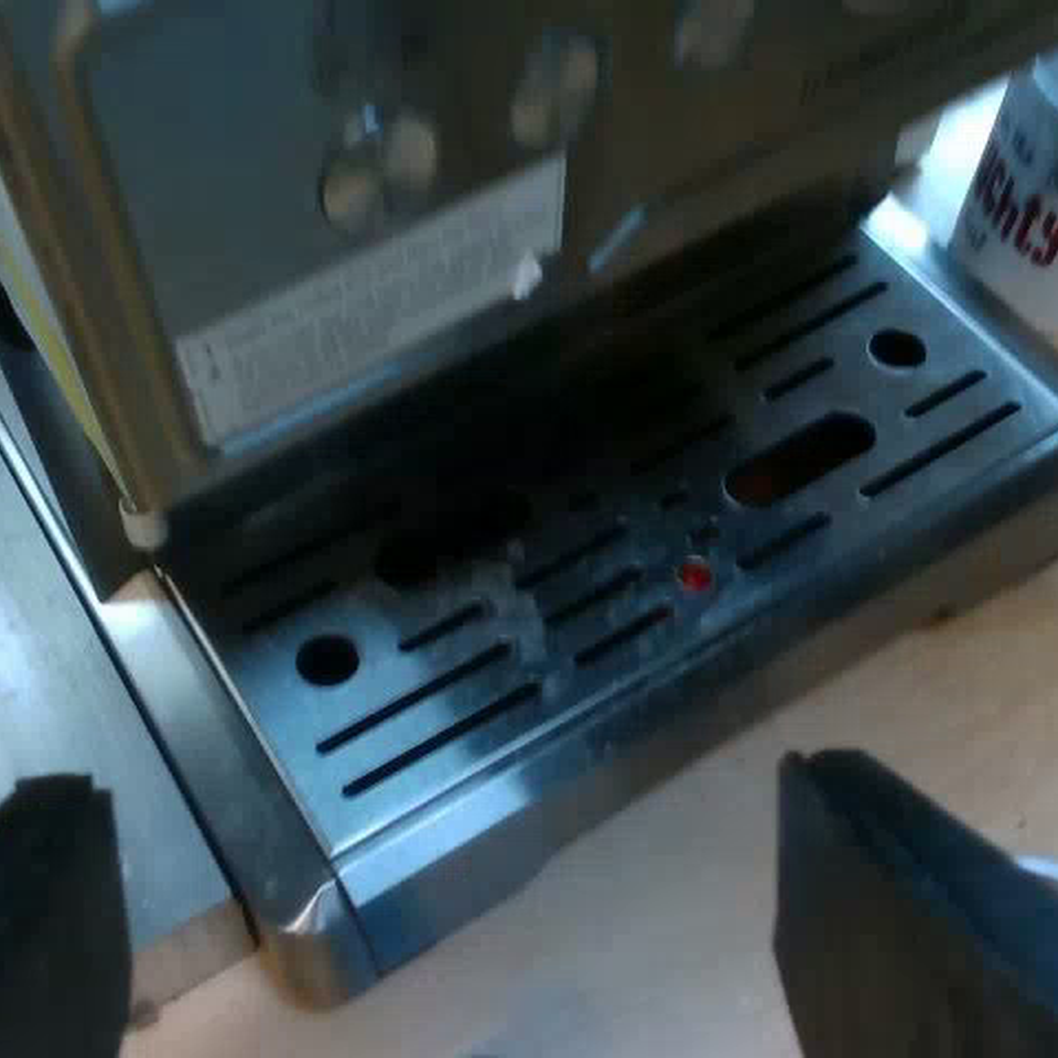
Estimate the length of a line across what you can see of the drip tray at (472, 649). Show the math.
Actual size ≈ 12.9 cm
Edge pixels: (569, 374), (754, 717)
Size in pixels = √((754 - 569)² + (717 - 374)²) = 390 px
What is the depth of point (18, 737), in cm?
39.5
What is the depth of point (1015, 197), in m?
0.50
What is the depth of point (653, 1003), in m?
0.40
